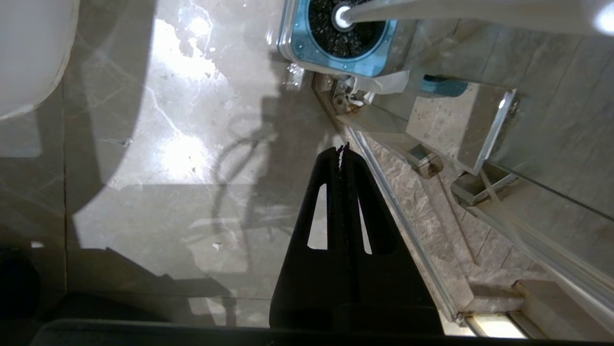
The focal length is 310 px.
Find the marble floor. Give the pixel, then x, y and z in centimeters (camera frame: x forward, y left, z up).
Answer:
(182,120), at (44.9, 18.2, 7.7)

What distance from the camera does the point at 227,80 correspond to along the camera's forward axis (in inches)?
17.41

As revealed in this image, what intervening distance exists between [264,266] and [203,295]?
0.350 feet

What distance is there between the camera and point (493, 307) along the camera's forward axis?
21.17 inches

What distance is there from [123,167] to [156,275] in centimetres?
17.5

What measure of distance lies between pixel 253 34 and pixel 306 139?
17.1cm

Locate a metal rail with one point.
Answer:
[407, 226]

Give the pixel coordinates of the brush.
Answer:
(343, 17)

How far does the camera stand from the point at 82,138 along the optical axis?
437 millimetres

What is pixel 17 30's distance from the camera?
0.33 meters

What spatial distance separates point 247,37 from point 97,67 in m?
0.20

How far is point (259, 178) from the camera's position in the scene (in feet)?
1.60

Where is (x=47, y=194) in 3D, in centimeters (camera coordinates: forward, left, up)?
(44.6, 38.0, -3.0)

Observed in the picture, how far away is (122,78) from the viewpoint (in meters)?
0.42

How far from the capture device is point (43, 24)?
35.3cm

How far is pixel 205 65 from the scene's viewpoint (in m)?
0.43

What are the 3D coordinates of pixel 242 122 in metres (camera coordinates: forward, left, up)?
(0.467, 0.099, 0.078)
